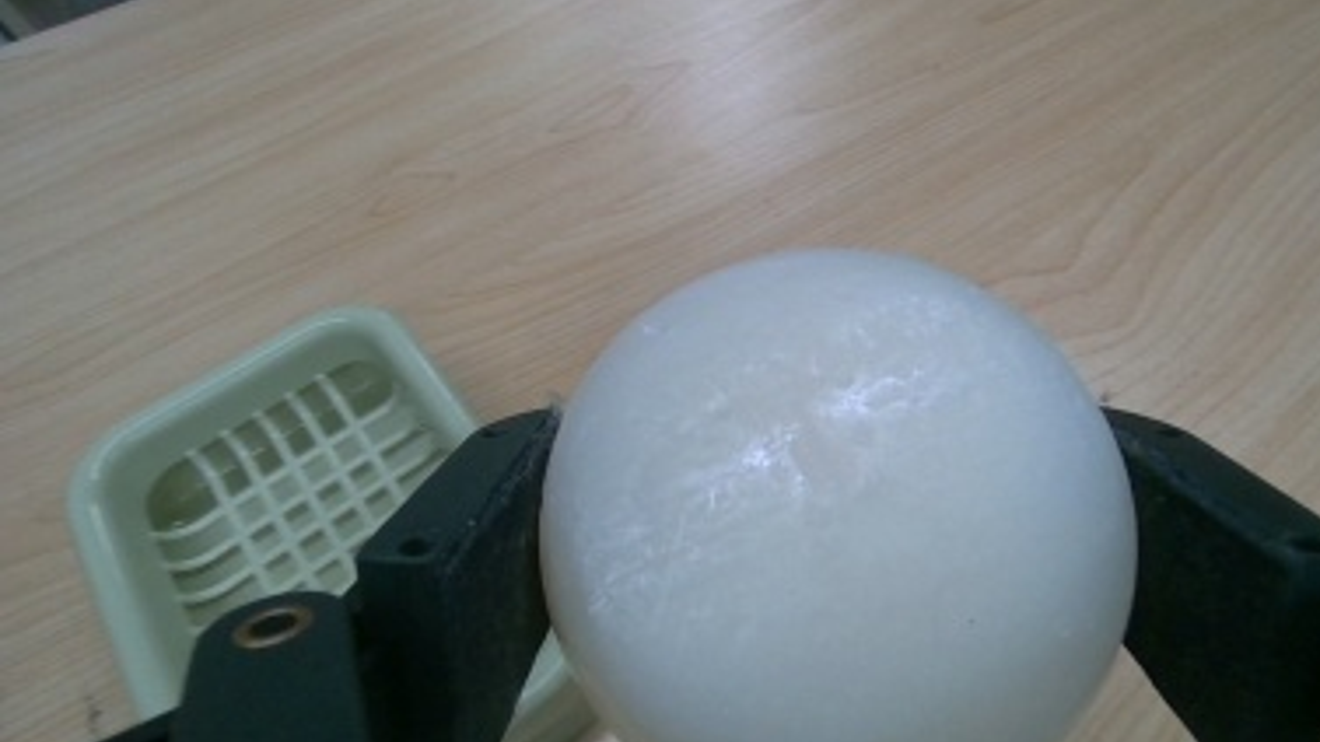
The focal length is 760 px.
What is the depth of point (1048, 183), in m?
0.255
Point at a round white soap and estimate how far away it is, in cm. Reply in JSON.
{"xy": [838, 512], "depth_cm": 6.9}
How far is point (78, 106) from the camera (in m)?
0.290
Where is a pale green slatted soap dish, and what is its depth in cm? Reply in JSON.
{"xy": [239, 488], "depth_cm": 19.0}
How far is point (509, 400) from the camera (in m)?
0.219
